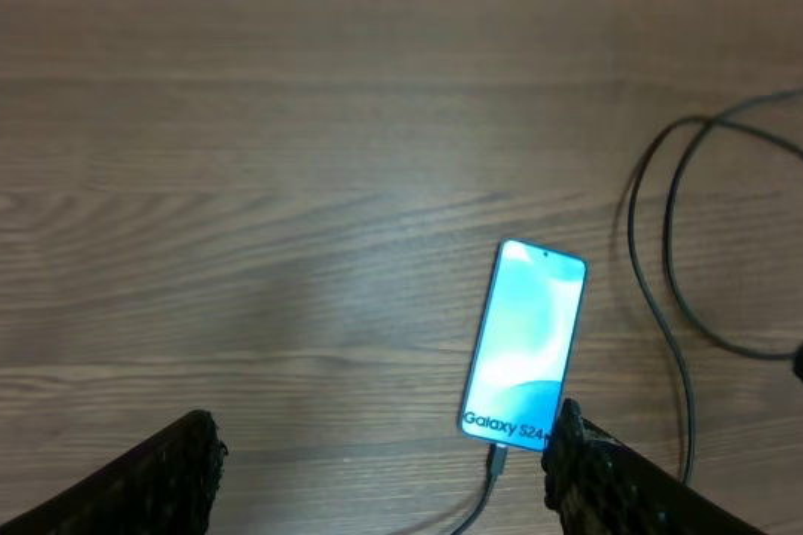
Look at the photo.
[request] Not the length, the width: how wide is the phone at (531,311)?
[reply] Roughly 7.4 centimeters.
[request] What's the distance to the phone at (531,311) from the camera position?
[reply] Roughly 38.5 centimeters.
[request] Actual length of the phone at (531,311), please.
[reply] Roughly 15.8 centimeters.
